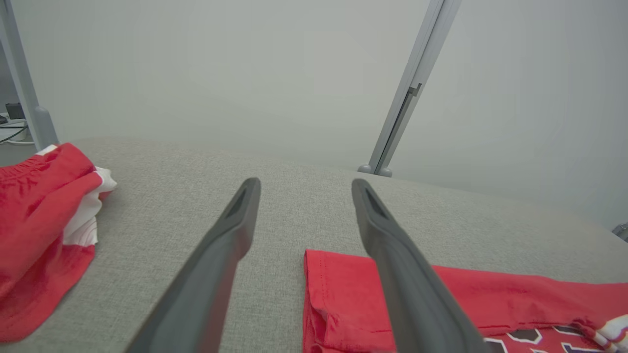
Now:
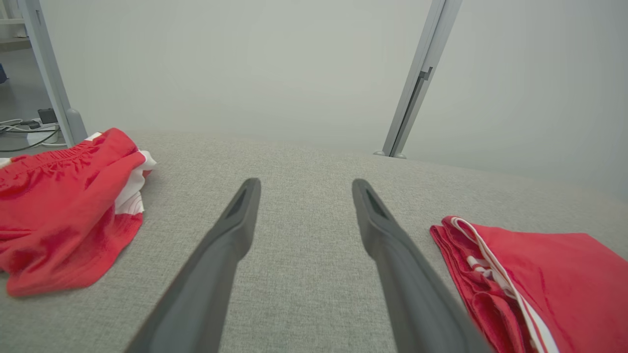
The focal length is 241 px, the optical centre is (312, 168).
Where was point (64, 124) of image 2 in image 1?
[32, 122]
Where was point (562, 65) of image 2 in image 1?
[547, 89]
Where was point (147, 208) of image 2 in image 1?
[102, 237]
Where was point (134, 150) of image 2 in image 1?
[90, 170]
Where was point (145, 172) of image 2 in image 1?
[103, 195]
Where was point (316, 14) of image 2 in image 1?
[306, 23]
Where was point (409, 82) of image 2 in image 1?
[398, 97]
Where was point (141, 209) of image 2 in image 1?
[94, 239]
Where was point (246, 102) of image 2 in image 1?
[229, 109]
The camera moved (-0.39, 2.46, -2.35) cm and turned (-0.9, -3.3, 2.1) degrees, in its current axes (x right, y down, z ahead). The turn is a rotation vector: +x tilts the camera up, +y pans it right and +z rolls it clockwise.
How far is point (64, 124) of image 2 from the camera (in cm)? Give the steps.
In image 1: (32, 122)
Lens distortion: too large to triangulate
Estimated depth ≈ 73.4 cm
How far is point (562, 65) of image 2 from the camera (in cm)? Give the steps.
In image 1: (547, 89)
Lens distortion: too large to triangulate
Estimated depth ≈ 59.5 cm
